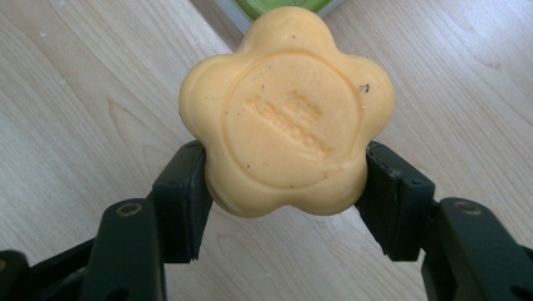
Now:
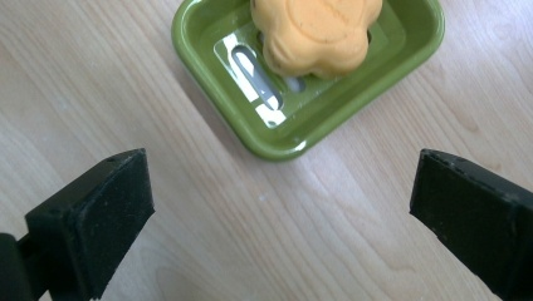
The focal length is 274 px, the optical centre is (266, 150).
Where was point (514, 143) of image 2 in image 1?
[511, 40]
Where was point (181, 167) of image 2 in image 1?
[181, 62]
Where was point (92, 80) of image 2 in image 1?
out of view
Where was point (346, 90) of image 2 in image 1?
out of view
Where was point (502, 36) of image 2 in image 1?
out of view
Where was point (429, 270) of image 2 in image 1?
[441, 167]
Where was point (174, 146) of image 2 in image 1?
[173, 41]
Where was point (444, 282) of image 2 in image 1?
[457, 179]
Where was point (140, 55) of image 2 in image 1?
out of view
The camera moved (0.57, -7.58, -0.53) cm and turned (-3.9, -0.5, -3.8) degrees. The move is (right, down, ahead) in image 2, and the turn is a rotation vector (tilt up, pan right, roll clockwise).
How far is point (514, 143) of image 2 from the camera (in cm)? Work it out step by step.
Same point in image 1: (511, 40)
Lens distortion: small
Without the rotation = (511, 40) rotated by (3.9, 0.5, 3.8) degrees = (530, 34)
Shift in y = 34 - 143 = -109 px
Pixels from centre = 34 - 150 = -116 px
Depth = (focal length * move down - pixels from centre * move ahead) / shift = (274 * (-7.58) - (-116) * (-0.53)) / (-109) = (-2076.92 - 61.48) / (-109) = -2138.4 / (-109) = 19.6 cm
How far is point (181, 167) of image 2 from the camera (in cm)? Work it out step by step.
Same point in image 1: (181, 62)
Lens distortion: small
Without the rotation = (181, 62) rotated by (3.9, 0.5, 3.8) degrees = (188, 36)
Shift in y = 36 - 167 = -131 px
Pixels from centre = 36 - 150 = -114 px
Depth = (focal length * move down - pixels from centre * move ahead) / shift = (274 * (-7.58) - (-114) * (-0.53)) / (-131) = (-2076.92 - 60.42) / (-131) = -2137.34 / (-131) = 16.3 cm
